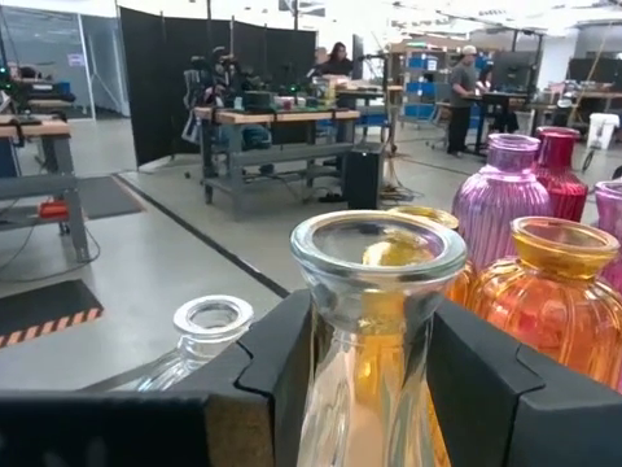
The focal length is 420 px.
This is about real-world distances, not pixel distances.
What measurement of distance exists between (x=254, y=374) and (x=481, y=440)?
41mm

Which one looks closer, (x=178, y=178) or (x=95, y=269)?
(x=95, y=269)

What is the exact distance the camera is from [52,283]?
2.36 m

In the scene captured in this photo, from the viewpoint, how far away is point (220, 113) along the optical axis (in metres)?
3.18

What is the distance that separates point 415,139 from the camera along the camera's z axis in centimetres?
602.8

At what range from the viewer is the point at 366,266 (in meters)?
0.08

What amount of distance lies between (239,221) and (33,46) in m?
3.83

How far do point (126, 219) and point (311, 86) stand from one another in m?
1.83

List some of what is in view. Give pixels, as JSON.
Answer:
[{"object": "clear vase", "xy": [372, 340]}]

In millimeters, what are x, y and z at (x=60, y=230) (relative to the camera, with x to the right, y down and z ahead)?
(-1752, -23, 3017)

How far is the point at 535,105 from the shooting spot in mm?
4725

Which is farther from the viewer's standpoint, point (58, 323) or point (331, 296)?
point (58, 323)

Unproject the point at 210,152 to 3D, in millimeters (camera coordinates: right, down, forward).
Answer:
(-833, -676, 3557)

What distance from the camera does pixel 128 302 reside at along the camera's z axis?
2.22 meters

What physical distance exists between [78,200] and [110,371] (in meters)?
1.28

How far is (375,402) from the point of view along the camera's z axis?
8.8 centimetres

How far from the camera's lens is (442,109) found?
570.9 centimetres

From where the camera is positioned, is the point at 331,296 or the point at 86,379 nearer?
the point at 331,296
